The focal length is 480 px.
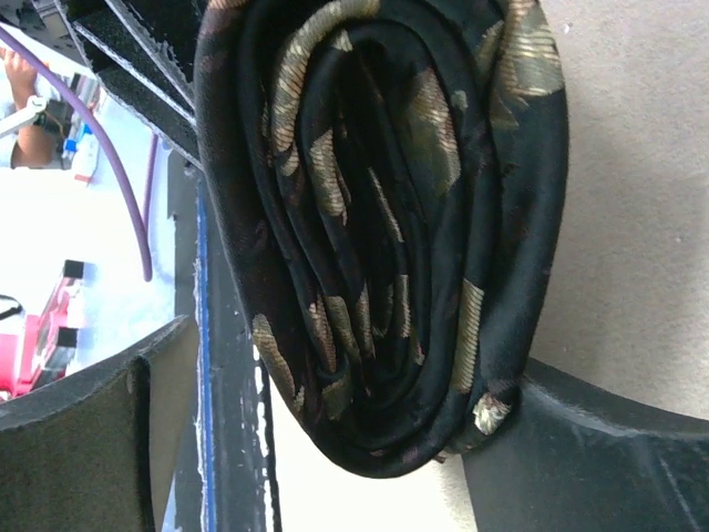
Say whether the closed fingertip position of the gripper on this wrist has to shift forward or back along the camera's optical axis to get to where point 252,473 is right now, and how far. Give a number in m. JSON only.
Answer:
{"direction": "forward", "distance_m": 0.088}

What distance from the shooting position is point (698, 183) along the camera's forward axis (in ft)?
0.364

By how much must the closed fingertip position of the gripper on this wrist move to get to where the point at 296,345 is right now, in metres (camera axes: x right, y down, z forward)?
(0.000, -0.002, -0.055)

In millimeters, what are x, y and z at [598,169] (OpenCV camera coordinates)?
(63, -25, 129)

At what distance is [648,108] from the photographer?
122 mm

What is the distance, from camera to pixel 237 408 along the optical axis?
259 mm

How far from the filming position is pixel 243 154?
3.04 inches

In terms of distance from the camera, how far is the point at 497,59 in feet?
0.264

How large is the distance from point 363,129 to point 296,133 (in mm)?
14

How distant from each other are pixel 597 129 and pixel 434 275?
0.072 m

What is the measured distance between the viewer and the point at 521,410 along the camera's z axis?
0.089 meters

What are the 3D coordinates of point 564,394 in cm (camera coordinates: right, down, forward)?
(3.6, 2.2, 8.5)

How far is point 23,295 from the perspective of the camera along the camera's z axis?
88.25 inches

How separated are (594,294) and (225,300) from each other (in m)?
0.219

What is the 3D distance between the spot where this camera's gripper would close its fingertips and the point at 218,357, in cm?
15.9

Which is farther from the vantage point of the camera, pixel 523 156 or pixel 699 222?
pixel 699 222

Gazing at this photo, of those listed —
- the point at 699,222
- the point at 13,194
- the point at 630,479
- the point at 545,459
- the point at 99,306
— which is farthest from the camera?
the point at 13,194

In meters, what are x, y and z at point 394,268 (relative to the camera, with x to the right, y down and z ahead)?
(0.008, 0.001, 0.098)

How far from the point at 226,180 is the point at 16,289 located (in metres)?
2.692

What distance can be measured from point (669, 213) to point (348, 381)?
0.272ft

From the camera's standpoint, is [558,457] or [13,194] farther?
[13,194]

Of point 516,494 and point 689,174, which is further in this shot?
point 689,174

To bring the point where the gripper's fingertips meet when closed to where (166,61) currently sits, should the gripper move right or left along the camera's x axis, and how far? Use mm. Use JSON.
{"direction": "left", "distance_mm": 26}

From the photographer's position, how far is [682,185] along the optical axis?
0.371 ft

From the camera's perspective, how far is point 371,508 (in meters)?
0.174

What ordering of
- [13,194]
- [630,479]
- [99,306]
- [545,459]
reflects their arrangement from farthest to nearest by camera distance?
[13,194]
[99,306]
[545,459]
[630,479]
